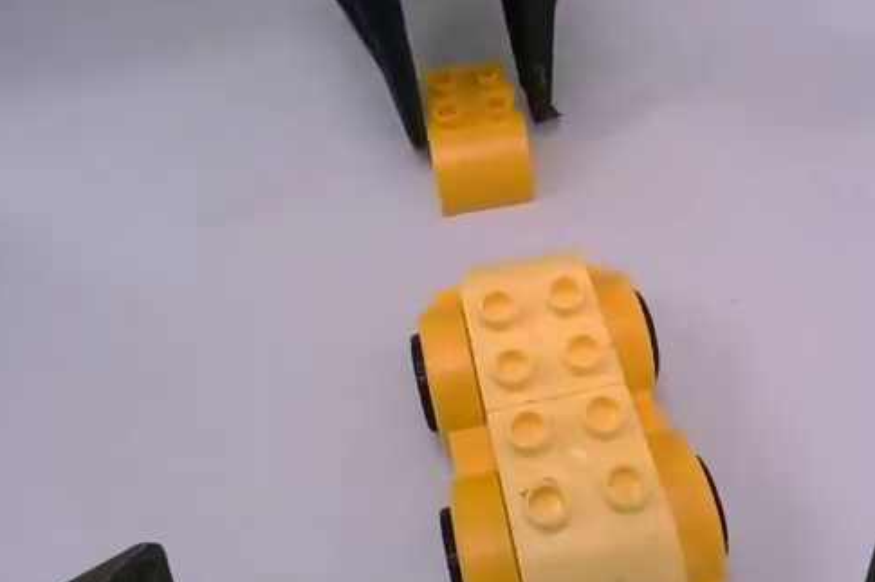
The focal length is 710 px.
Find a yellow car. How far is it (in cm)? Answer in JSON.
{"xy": [560, 460], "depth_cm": 14.5}
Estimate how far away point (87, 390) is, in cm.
20.6
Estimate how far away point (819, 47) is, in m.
0.273
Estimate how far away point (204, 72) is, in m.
0.282
